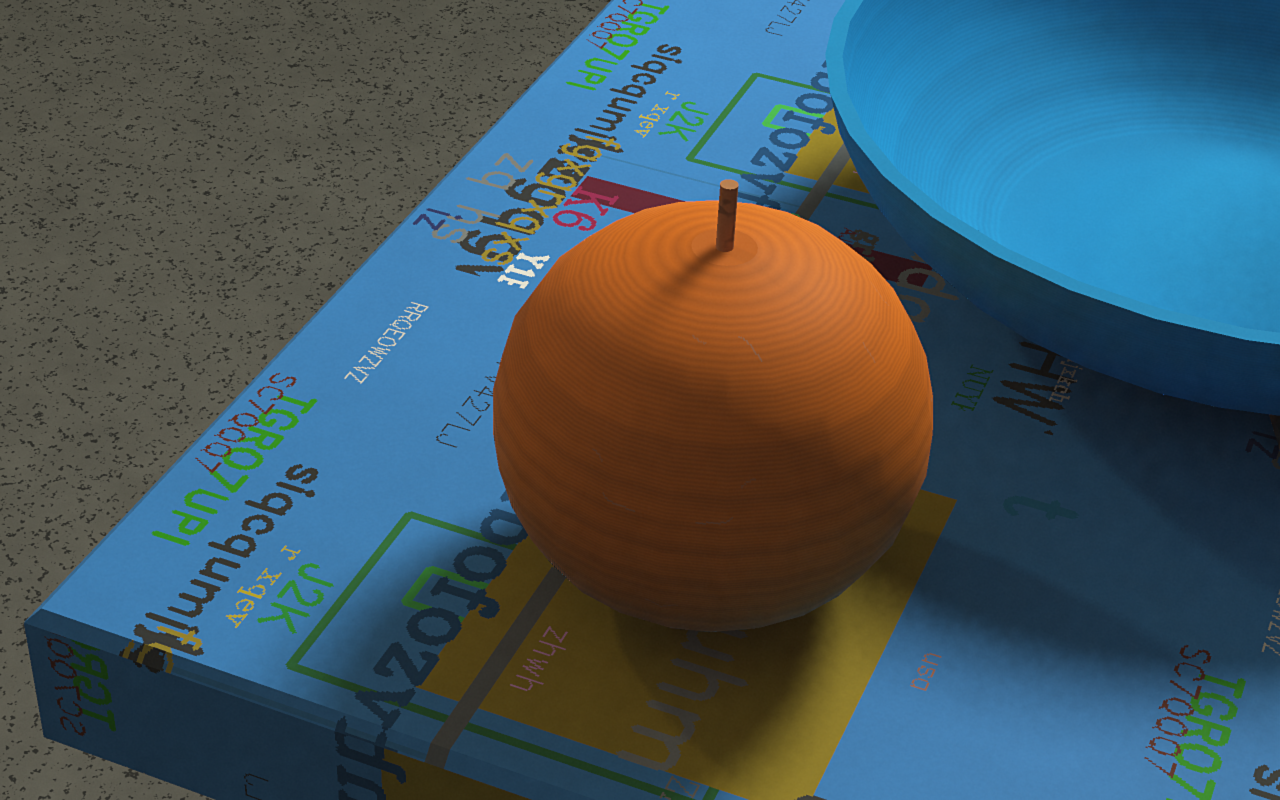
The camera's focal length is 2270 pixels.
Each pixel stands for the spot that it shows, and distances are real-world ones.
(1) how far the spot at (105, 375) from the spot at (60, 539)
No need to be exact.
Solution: A straight line from the spot at (105, 375) to the spot at (60, 539) would be 17 cm long.
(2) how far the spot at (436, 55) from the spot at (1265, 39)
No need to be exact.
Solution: A straight line from the spot at (436, 55) to the spot at (1265, 39) would be 152 cm long.
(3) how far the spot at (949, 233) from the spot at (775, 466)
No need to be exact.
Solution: A straight line from the spot at (949, 233) to the spot at (775, 466) would be 7 cm long.
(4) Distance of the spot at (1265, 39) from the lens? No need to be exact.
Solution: The distance between the lens and the spot at (1265, 39) is 45 cm.
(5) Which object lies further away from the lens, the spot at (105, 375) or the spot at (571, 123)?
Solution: In terms of distance to the camera, between the spot at (105, 375) and the spot at (571, 123) the larger belongs to the spot at (105, 375).
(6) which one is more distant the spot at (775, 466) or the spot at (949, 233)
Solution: Of the spot at (775, 466) and the spot at (949, 233), the one sitting further away is the spot at (949, 233).
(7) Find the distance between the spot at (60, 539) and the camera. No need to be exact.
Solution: The spot at (60, 539) sits 142 cm from the camera.
